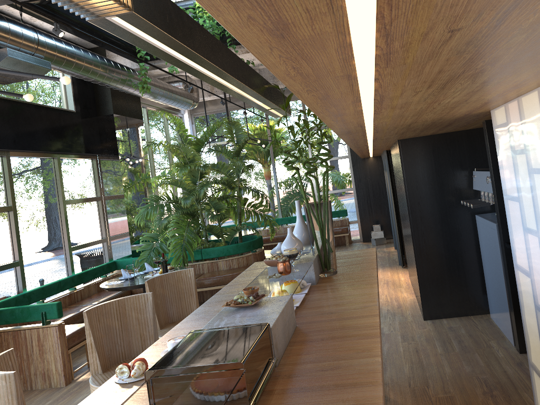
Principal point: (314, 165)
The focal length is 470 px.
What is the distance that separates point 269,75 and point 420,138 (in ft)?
21.3

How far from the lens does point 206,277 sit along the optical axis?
708 cm

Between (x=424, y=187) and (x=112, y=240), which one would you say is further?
(x=112, y=240)

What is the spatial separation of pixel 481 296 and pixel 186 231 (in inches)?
183

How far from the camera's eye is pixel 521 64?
156 centimetres

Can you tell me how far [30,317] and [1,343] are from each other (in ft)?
1.32

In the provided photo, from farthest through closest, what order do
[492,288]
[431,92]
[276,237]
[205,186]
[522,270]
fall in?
1. [276,237]
2. [205,186]
3. [492,288]
4. [522,270]
5. [431,92]

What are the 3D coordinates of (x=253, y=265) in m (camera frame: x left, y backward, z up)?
(0.54, -4.14, -0.89)

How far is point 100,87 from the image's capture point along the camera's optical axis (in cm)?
792

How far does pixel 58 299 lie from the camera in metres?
6.29

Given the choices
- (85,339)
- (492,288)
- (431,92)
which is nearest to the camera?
(431,92)

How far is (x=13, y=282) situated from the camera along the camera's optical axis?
5.83 m

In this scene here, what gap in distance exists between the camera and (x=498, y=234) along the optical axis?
4167mm

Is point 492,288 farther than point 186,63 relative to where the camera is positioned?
Yes

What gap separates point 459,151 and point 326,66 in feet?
14.0

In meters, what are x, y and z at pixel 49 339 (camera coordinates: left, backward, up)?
(2.70, -4.76, -1.78)

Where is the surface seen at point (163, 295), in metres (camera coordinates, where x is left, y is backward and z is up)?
(1.25, -3.89, -1.08)

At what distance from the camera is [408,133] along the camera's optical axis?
173 inches

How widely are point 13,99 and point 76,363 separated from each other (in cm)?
339

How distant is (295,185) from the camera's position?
1181 centimetres

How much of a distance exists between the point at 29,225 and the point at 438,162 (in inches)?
210

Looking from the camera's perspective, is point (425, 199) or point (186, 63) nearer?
point (186, 63)

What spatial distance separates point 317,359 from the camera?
1.81 metres
